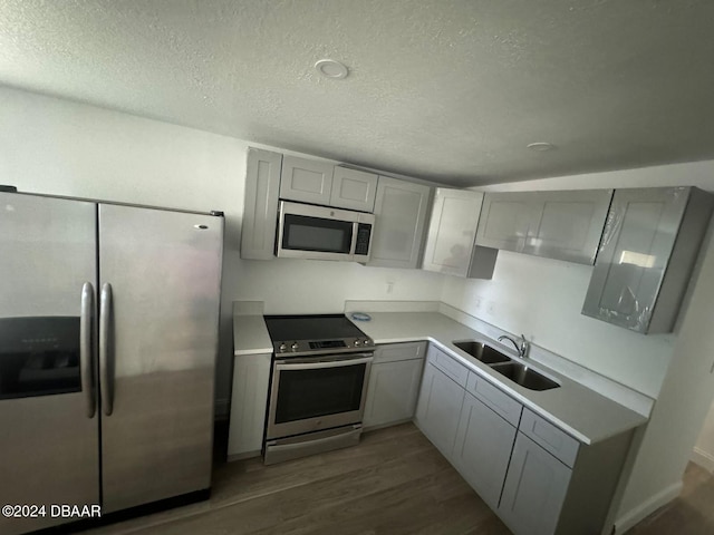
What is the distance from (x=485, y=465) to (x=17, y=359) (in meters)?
2.73

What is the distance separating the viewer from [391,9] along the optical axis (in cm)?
70

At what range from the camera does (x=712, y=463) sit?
248 cm

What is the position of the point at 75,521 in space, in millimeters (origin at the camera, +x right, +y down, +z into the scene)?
(-1511, 1361, 1475)

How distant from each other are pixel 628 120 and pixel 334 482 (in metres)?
2.65

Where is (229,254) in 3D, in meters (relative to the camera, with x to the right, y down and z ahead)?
(-1.06, -0.11, 2.27)

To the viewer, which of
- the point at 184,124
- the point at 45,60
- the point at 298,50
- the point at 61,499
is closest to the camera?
the point at 298,50

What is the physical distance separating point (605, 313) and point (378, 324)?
1634 mm

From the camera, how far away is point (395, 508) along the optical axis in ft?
6.09

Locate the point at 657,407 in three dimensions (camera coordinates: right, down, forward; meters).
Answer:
(1.80, 0.84, 1.64)

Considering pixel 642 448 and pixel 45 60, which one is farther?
pixel 642 448

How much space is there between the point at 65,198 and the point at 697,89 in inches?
95.8

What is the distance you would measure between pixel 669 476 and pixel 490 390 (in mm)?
1553

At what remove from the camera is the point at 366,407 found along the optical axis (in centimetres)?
239

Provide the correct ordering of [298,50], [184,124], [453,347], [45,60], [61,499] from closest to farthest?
[298,50] → [45,60] → [61,499] → [184,124] → [453,347]

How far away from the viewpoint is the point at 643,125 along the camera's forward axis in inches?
45.4

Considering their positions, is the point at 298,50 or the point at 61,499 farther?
the point at 61,499

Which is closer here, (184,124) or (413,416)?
(184,124)

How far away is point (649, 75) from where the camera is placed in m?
0.83

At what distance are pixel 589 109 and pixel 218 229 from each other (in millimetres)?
1773

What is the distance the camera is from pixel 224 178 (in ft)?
7.09

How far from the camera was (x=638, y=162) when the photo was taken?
1621mm

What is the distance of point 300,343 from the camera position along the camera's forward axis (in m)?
2.02
